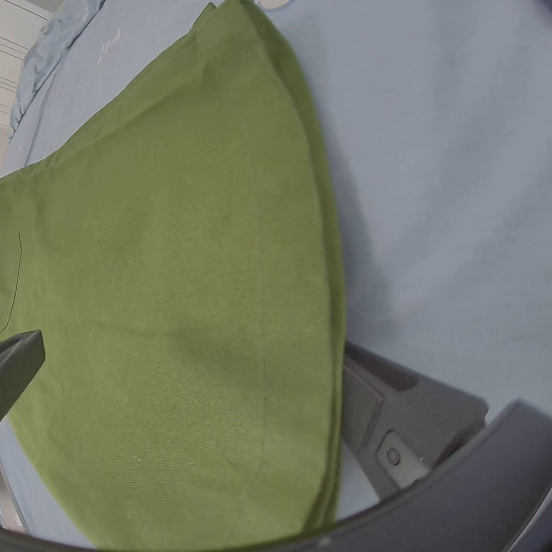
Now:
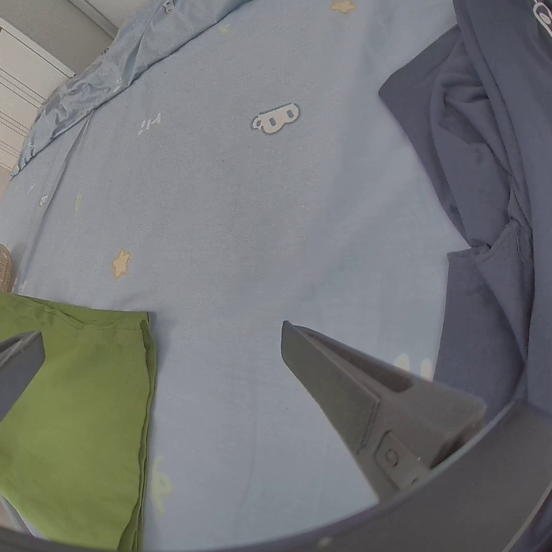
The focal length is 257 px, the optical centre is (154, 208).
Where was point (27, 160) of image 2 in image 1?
[19, 118]
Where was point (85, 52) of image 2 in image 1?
out of view
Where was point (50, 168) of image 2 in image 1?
[31, 124]
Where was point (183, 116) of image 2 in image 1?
[146, 22]
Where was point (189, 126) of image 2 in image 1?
[152, 33]
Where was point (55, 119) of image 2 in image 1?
[34, 69]
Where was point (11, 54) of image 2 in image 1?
out of view
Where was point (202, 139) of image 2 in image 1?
[166, 46]
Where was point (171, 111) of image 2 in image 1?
[134, 21]
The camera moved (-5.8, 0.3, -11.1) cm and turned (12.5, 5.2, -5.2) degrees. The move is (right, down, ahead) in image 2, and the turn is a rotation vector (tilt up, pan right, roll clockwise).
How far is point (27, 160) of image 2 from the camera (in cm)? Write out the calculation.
Same point in image 1: (19, 118)
Lens distortion: too large to triangulate
Depth ≈ 113.6 cm
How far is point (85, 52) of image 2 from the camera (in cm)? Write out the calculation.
Same point in image 1: out of view, so can't triangulate
Depth ≈ 134.6 cm
